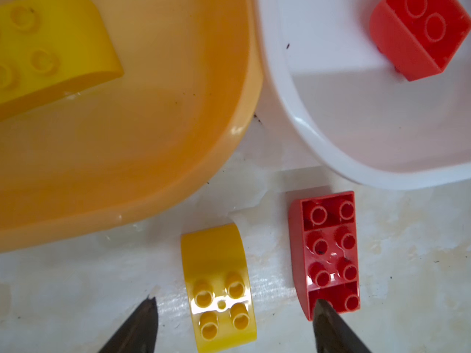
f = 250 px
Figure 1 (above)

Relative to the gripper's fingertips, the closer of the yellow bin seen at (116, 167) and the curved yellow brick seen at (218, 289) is the curved yellow brick.
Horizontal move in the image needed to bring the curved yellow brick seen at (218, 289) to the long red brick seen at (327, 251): right.
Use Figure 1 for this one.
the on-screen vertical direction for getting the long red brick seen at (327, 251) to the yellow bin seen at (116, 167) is up
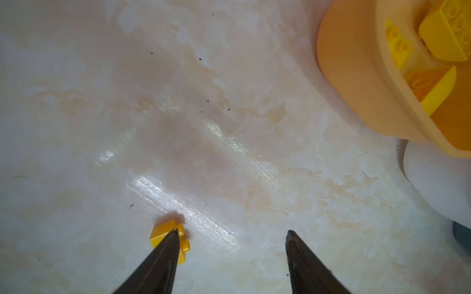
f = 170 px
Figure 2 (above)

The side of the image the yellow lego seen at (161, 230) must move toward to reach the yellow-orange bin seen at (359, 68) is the right.
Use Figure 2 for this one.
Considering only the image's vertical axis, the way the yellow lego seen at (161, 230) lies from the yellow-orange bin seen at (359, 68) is down.
